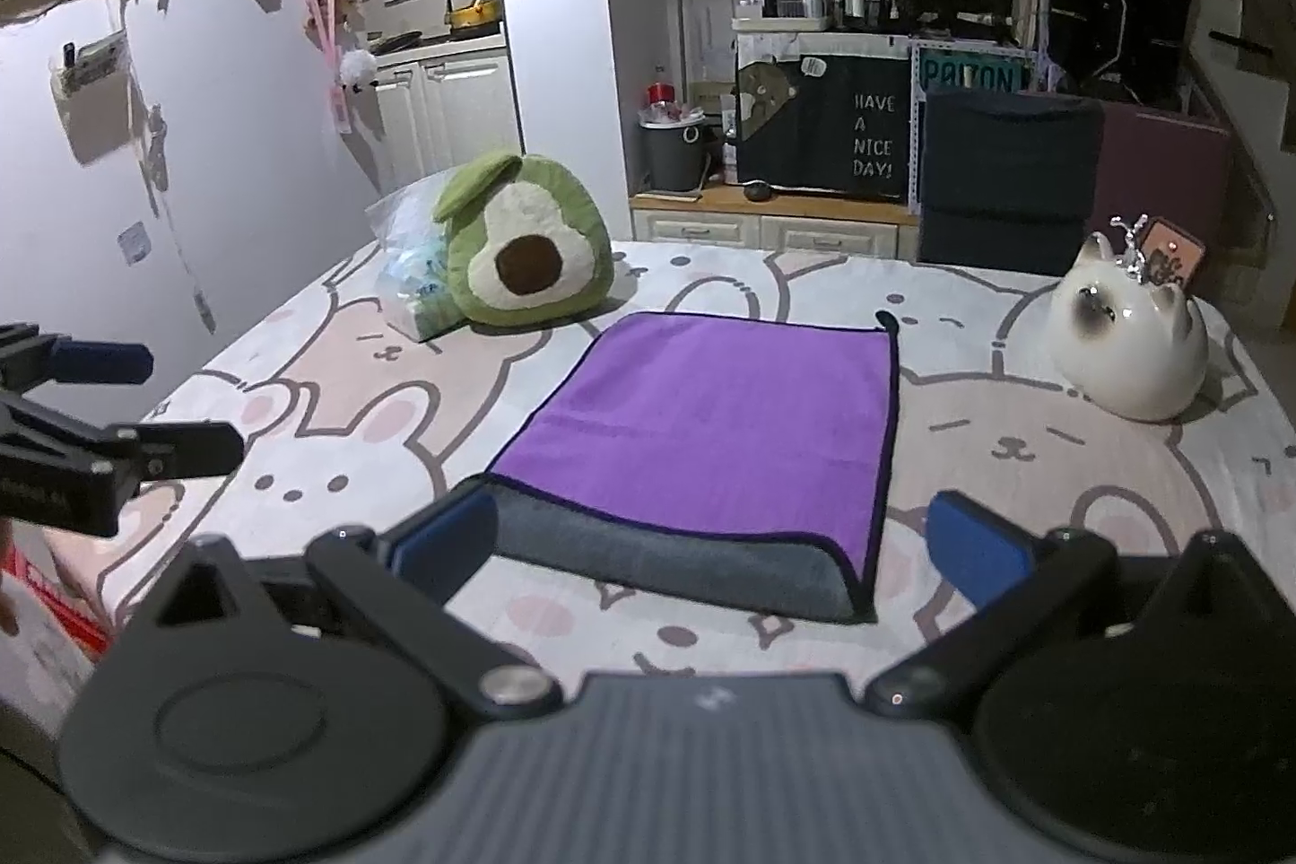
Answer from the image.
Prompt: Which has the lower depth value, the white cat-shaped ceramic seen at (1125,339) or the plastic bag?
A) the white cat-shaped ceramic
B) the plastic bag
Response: A)

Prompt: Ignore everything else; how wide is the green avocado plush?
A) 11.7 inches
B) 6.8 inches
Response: B)

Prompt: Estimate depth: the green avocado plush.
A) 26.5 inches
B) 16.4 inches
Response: A)

